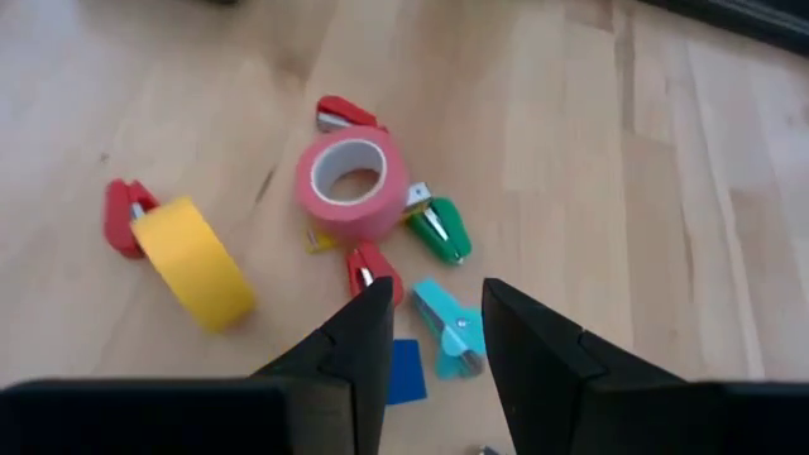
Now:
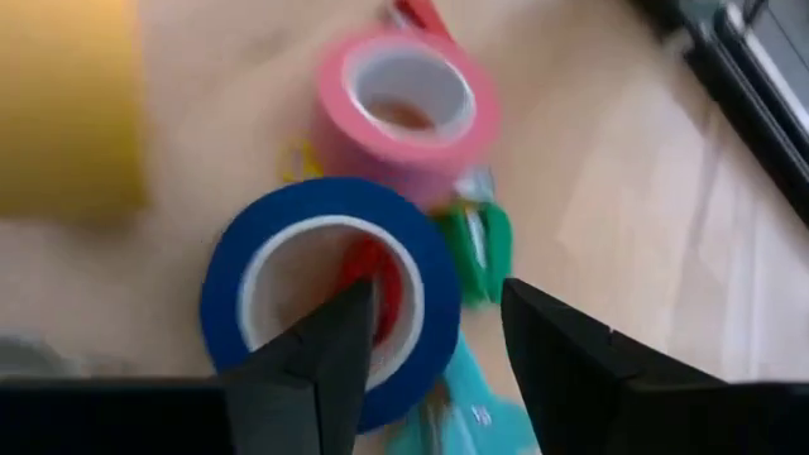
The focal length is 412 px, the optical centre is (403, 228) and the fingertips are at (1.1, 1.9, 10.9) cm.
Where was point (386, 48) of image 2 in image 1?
[324, 153]
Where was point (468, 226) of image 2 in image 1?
[426, 218]
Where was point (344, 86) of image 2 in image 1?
[313, 192]
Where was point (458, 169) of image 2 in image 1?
[402, 196]
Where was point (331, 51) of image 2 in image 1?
[298, 168]
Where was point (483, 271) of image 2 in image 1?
[447, 241]
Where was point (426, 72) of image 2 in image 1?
[354, 150]
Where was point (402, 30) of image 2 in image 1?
[331, 124]
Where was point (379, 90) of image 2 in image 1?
[335, 176]
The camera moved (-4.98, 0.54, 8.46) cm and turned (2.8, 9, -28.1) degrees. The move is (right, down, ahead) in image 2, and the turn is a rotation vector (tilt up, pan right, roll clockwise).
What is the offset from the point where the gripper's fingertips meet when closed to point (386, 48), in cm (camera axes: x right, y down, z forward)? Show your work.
In image 1: (324, 153)
Lens distortion: small
Corrected for the turn = (324, 153) rotated by (-2.8, -9, 28.1) degrees = (300, 126)
Parallax in x = 300 − 386 = -86 px
Pixels from centre = 300 − 403 = -103 px
Depth = (focal length × move right − pixels from centre × move ahead) ÷ parallax = (412 × (-4.98) − (-103) × 8.46) ÷ (-86) = (-2051.76 − (-871.38)) ÷ (-86) = -1180.38 ÷ (-86) = 13.7 cm
Right of the camera = (x − centre x) × depth ÷ focal length = (386 − 403) × 13.7 ÷ 412 = -0.6 cm
Down from the camera = (y − centre y) × depth ÷ focal length = (48 − 228) × 13.7 ÷ 412 = -6.0 cm
From the fingertips = (right, down, depth) − fingertips = (-0.6, -6.0, 13.7) − (1.1, 1.9, 10.9) = (-1.7, -7.9, 2.8) cm
Between the fingers? no
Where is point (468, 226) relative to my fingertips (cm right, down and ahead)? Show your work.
In image 1: (426, 218)
Lens distortion: small
Corrected for the turn = (426, 218) rotated by (-2.8, -9, 28.1) degrees = (361, 234)
Parallax in x = 361 − 468 = -107 px
Pixels from centre = 361 − 403 = -42 px
Depth = (focal length × move right − pixels from centre × move ahead) ÷ parallax = (412 × (-4.98) − (-42) × 8.46) ÷ (-107) = (-2051.76 − (-355.32)) ÷ (-107) = -1696.44 ÷ (-107) = 15.9 cm
Right of the camera = (x − centre x) × depth ÷ focal length = (468 − 403) × 15.9 ÷ 412 = 2.5 cm
Down from the camera = (y − centre y) × depth ÷ focal length = (226 − 228) × 15.9 ÷ 412 = -0.1 cm
From the fingertips = (right, down, depth) − fingertips = (2.5, -0.1, 15.9) − (1.1, 1.9, 10.9) = (1.4, -2.0, 5.0) cm
Between the fingers? no
